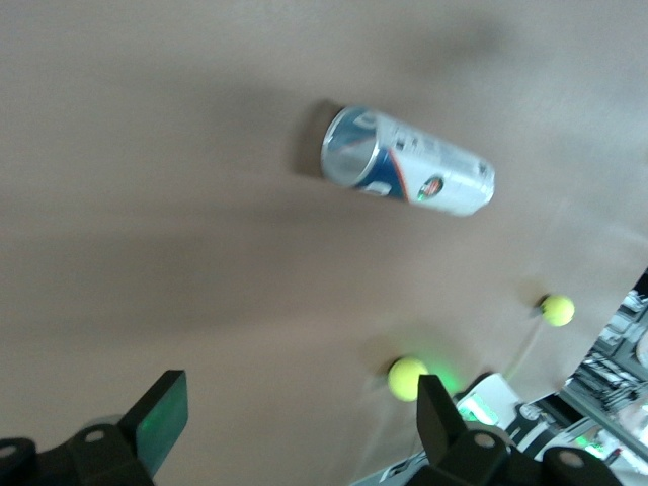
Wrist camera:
Not the length, the width: how wide is the can?
6.9 cm
i need the depth for the can
34.9 cm
